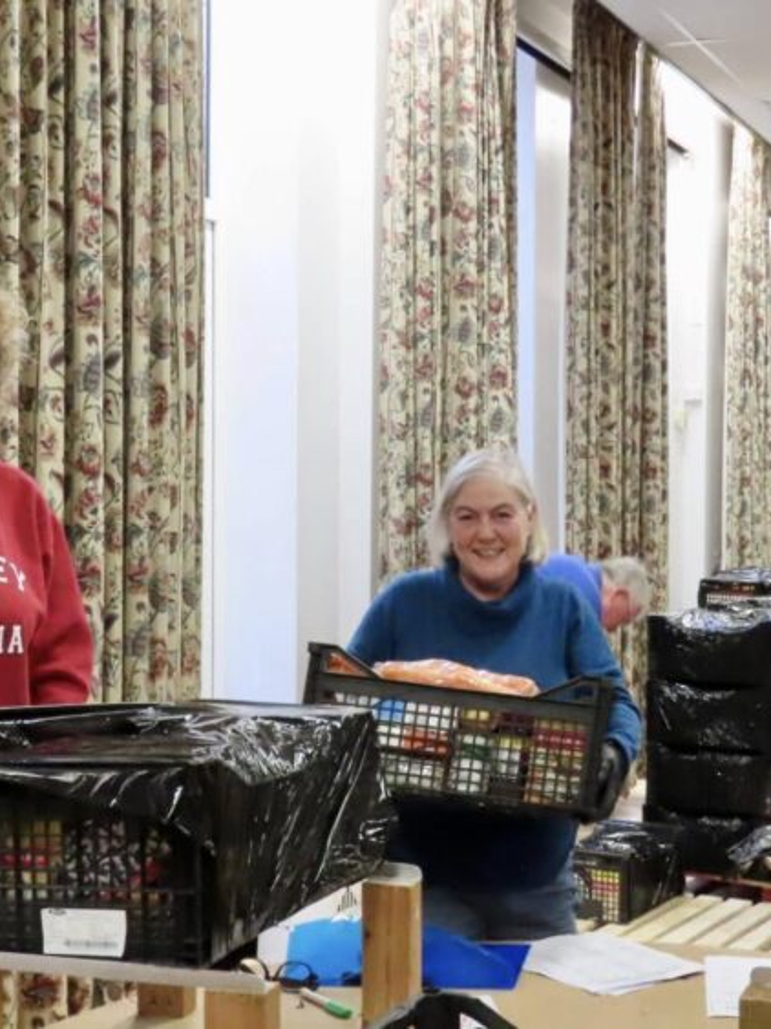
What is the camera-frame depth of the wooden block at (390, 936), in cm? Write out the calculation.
Opposite edges: (390, 862), (388, 1020)
Real size across the line of sight ~ 17.5 cm
Size in the image = sqrt((390 - 388)**2 + (1020 - 862)**2) = 158 px
Focal length ~ 1470 px
Distance from the camera = focal length * real size / size in the image = 1470 * 17.5 / 158 = 162.8 cm
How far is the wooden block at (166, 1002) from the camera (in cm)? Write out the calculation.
Opposite edges: (137, 1001), (196, 1003)
Real size across the line of sight ~ 6.6 cm
Size in the image = sqrt((196 - 137)**2 + (1003 - 1001)**2) = 59 px
Distance from the camera = focal length * real size / size in the image = 1470 * 6.6 / 59 = 164.4 cm
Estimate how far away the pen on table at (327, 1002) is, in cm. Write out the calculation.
Opposite edges: (294, 989), (352, 1018)
Real size across the line of sight ~ 8.0 cm
Size in the image = sqrt((352 - 294)**2 + (1018 - 989)**2) = 65 px
Distance from the camera = focal length * real size / size in the image = 1470 * 8.0 / 65 = 180.9 cm
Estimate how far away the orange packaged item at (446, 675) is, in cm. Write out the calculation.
Opposite edges: (373, 665), (539, 687)
Real size across the line of sight ~ 25.2 cm
Size in the image = sqrt((539 - 373)**2 + (687 - 665)**2) = 167 px
Distance from the camera = focal length * real size / size in the image = 1470 * 25.2 / 167 = 221.8 cm
